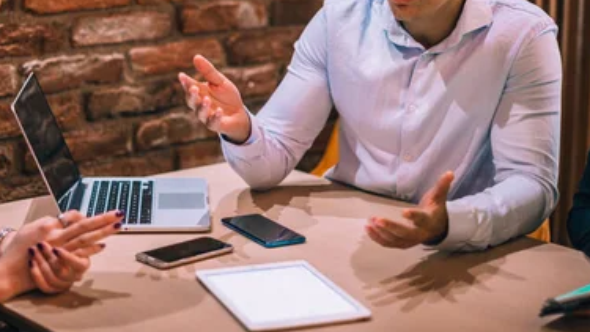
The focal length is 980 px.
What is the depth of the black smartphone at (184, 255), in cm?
169.2
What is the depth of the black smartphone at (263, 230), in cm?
180.4
